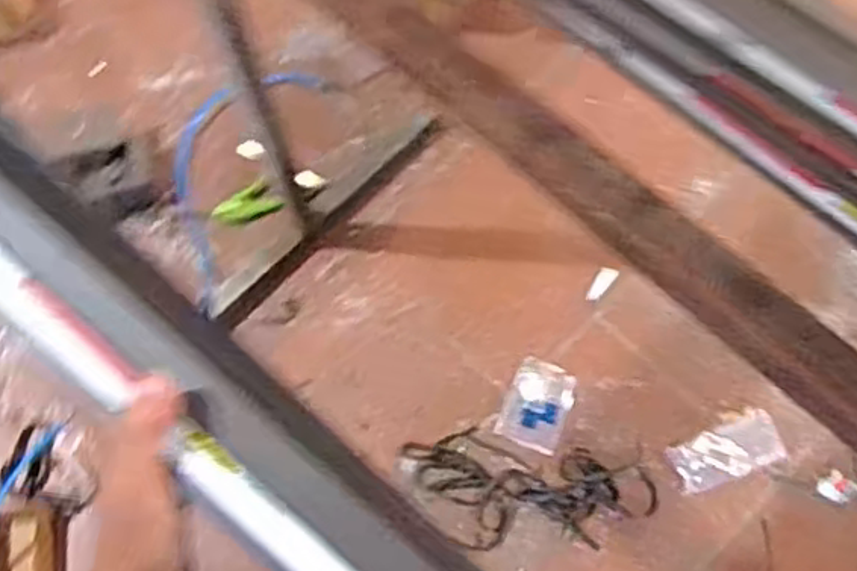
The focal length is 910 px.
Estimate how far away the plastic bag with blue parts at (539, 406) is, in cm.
151.4
